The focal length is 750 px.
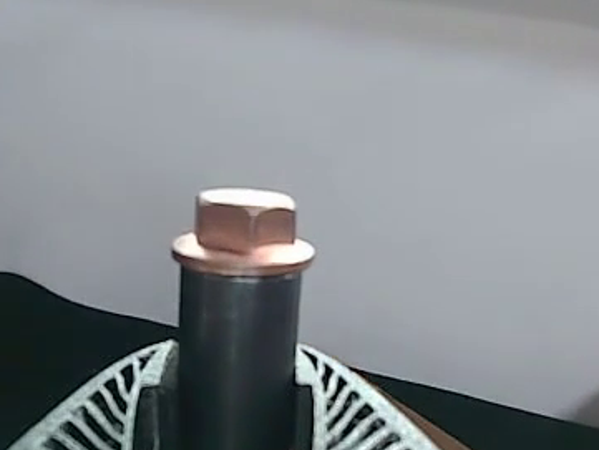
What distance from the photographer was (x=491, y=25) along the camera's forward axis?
36.8cm

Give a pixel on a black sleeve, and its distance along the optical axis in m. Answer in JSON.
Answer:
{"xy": [236, 347], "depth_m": 0.123}

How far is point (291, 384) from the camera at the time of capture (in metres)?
0.130

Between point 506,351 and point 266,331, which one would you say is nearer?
point 266,331

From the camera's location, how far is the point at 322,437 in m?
0.111

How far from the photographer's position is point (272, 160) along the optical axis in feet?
1.412

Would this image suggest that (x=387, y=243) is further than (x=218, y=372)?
Yes

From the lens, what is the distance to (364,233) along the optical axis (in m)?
0.439

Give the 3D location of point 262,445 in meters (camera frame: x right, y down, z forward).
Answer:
(-0.006, 0.037, 0.126)

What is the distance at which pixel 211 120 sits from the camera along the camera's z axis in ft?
1.402

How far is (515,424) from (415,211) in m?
0.145

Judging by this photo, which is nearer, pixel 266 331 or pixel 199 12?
pixel 266 331

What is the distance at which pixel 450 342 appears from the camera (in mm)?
460

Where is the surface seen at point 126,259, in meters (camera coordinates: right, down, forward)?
(-0.113, 0.023, 0.489)

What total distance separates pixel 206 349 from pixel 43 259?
414 millimetres

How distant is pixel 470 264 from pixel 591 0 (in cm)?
15.2

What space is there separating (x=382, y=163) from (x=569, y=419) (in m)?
0.196

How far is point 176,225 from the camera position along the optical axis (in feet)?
1.532
